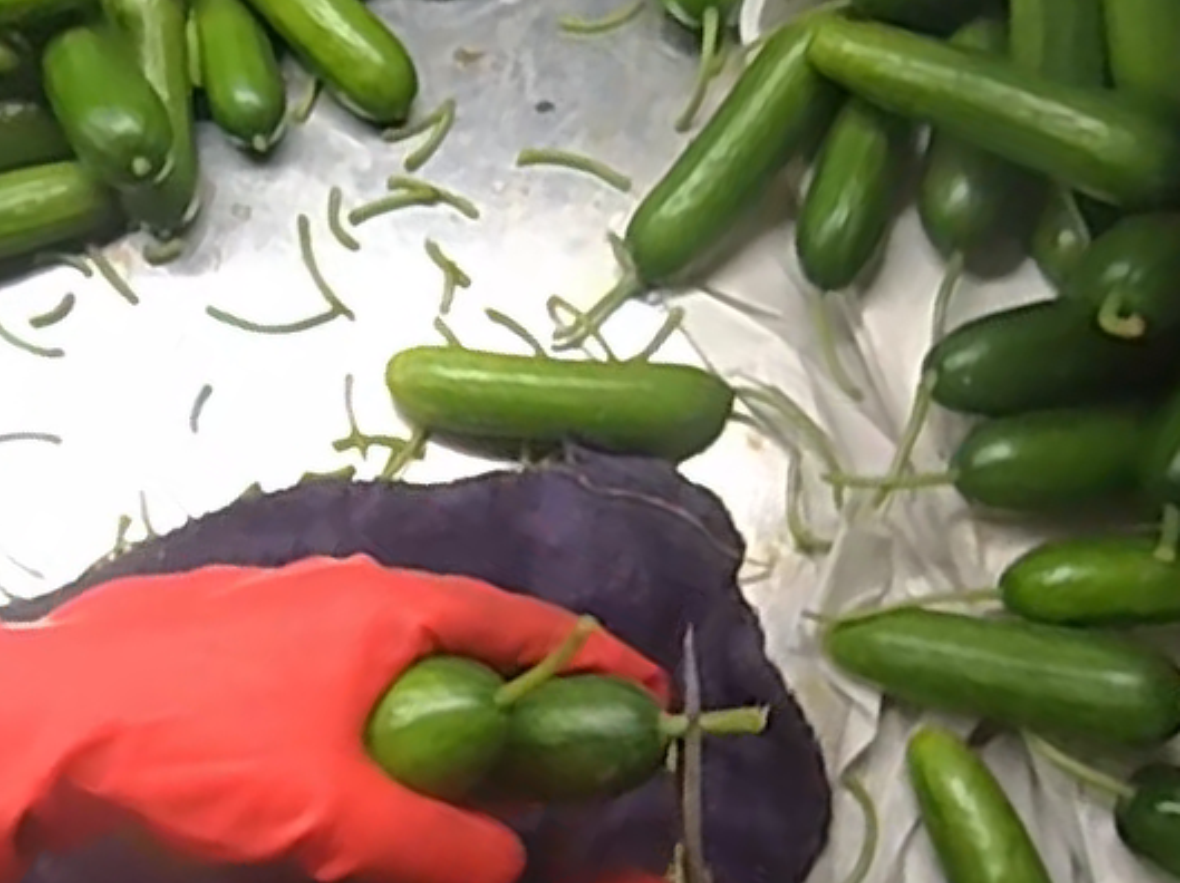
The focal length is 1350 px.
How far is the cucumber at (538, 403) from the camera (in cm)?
48.6
